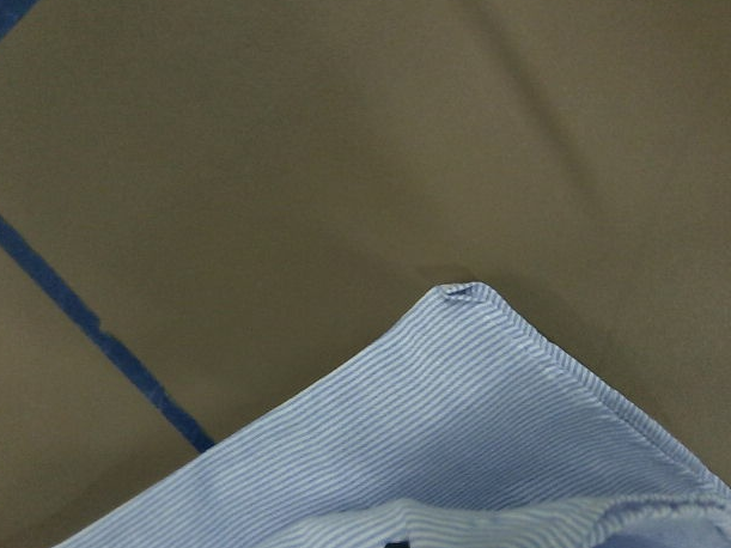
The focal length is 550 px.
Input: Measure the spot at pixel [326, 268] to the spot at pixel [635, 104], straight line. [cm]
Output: 12.2 cm
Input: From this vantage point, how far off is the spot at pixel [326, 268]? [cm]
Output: 20.8 cm
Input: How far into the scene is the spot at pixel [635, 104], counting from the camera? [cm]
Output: 18.6 cm
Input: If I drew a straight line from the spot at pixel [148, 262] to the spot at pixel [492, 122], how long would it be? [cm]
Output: 13.6 cm
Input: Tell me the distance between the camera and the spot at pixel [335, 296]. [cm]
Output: 21.1 cm
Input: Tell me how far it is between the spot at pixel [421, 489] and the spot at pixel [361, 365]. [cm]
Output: 5.9 cm
